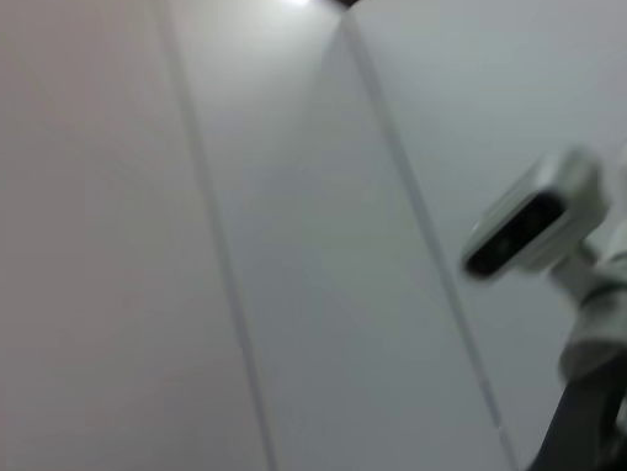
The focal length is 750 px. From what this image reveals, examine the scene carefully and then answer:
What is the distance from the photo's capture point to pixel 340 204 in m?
1.023

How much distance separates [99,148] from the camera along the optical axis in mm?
716

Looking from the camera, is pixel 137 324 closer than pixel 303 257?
Yes

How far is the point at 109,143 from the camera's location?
732 millimetres

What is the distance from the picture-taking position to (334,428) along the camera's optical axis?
76.1 cm

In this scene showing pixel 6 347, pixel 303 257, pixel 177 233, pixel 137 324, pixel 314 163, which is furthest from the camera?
pixel 314 163

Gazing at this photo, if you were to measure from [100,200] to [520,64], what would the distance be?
64.2 cm

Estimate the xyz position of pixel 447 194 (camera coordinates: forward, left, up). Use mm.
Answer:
(1081, -193, 59)

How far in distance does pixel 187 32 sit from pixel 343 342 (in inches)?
17.37

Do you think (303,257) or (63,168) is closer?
(63,168)

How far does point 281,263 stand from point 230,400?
212 mm

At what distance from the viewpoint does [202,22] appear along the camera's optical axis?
1.008 m

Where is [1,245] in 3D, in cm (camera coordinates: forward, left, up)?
(57.1, 23.5, -0.8)

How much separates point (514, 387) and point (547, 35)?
0.479 m

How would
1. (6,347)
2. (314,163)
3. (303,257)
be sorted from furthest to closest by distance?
(314,163), (303,257), (6,347)

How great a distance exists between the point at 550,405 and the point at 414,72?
0.530m

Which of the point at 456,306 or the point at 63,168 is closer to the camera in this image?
the point at 63,168

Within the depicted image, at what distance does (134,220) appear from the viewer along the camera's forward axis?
2.303 feet

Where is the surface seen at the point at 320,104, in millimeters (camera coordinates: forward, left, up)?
(1144, -11, 199)

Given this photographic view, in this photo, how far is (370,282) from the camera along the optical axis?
38.14 inches

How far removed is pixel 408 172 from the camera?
3.695 ft

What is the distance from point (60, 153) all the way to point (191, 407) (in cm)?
25.4

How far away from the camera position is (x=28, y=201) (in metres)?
0.616
